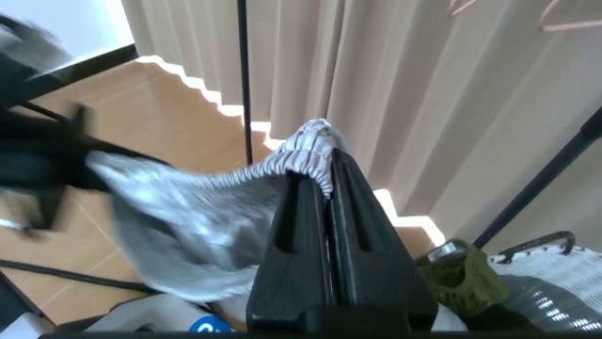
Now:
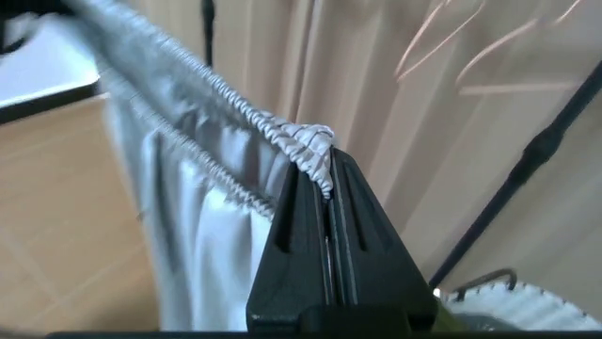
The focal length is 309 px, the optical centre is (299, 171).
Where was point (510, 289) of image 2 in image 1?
[565, 253]
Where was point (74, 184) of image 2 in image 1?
[122, 142]
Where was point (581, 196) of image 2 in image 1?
out of view
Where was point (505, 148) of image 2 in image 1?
[575, 100]
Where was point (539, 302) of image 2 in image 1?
[597, 267]
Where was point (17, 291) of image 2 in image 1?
[82, 237]
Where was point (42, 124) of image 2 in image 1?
[89, 85]
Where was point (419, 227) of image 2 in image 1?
[463, 187]
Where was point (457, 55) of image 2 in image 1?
out of view
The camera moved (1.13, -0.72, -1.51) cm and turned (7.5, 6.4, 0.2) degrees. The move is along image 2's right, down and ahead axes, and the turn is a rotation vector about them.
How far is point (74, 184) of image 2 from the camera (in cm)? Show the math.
In image 1: (122, 142)
Lens distortion: small
With the camera's turn undone = (122, 142) rotated by (-7.5, -6.4, -0.2) degrees = (74, 183)
Parallax in y = 183 − 184 = -1 px, too small to triangulate
Depth ≈ 121.9 cm
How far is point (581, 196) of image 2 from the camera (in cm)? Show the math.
In image 1: out of view, so can't triangulate
Depth ≈ 73.8 cm
